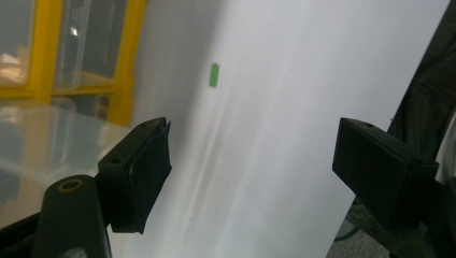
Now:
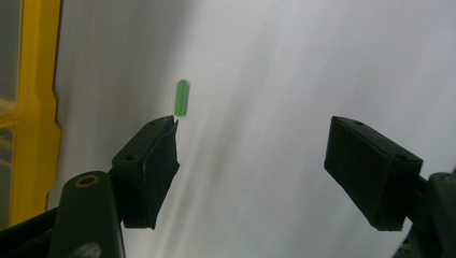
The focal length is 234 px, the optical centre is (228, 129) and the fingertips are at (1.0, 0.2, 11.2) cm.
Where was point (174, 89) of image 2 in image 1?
[209, 70]
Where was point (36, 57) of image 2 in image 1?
[127, 51]
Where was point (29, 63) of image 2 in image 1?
[123, 54]
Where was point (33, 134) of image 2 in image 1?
[119, 101]
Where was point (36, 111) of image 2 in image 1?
[123, 85]
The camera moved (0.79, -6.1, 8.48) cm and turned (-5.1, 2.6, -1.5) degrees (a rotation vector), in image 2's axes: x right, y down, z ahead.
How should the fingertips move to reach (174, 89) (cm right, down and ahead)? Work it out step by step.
Match in image 1: (209, 70)
Lens distortion: small
Corrected for the turn = (209, 70) rotated by (5.1, -2.6, 1.5) degrees = (199, 46)
Disparity in y = 46 − 89 = -43 px
Pixels from centre = 46 − 129 = -83 px
Depth = (focal length × move down − pixels from centre × move ahead) ÷ disparity = (234 × (-6.1) − (-83) × 8.48) ÷ (-43) = (-1427.4 − (-703.84)) ÷ (-43) = -723.56 ÷ (-43) = 16.8 cm
Right of the camera = (x − centre x) × depth ÷ focal length = (174 − 228) × 16.8 ÷ 234 = -3.9 cm
Down from the camera = (y − centre y) × depth ÷ focal length = (89 − 129) × 16.8 ÷ 234 = -2.9 cm
Offset = (right, down, depth) − fingertips = (-3.9, -2.9, 16.8) − (1.0, 0.2, 11.2) = (-4.9, -3.1, 5.6) cm
If I closed now, would that point be between the fingertips? no
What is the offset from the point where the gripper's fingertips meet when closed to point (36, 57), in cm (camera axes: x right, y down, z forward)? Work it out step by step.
Match in image 1: (127, 51)
Lens distortion: small
Corrected for the turn = (127, 51) rotated by (5.1, -2.6, 1.5) degrees = (113, 22)
Disparity in x = 113 − 36 = 77 px
Pixels from centre = 113 − 228 = -115 px
Depth = (focal length × move right − pixels from centre × move ahead) ÷ disparity = (234 × 0.79 − (-115) × 8.48) ÷ 77 = (184.86 − (-975.2)) ÷ 77 = 1160.06 ÷ 77 = 15.1 cm
Right of the camera = (x − centre x) × depth ÷ focal length = (36 − 228) × 15.1 ÷ 234 = -12.4 cm
Down from the camera = (y − centre y) × depth ÷ focal length = (57 − 129) × 15.1 ÷ 234 = -4.6 cm
Offset = (right, down, depth) − fingertips = (-12.4, -4.6, 15.1) − (1.0, 0.2, 11.2) = (-13.4, -4.8, 3.9) cm
If I closed now, would that point be between the fingertips? no
